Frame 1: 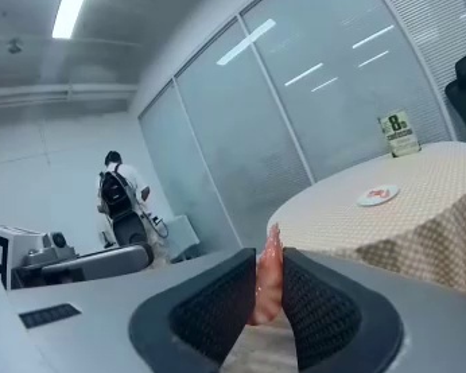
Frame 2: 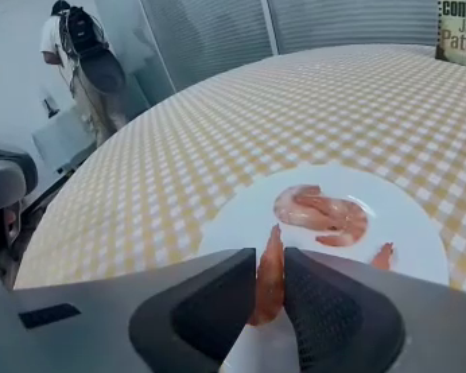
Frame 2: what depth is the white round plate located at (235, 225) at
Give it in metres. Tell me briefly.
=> It's 0.15 m away.
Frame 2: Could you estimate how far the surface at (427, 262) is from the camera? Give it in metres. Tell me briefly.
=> It's roughly 0.08 m from the lens.
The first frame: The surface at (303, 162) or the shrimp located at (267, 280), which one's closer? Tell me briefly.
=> The shrimp located at (267, 280), I think.
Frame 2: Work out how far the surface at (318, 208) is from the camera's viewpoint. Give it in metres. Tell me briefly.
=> Around 0.14 m.
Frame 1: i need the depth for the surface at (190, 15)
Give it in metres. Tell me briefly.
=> I'd estimate 1.80 m.
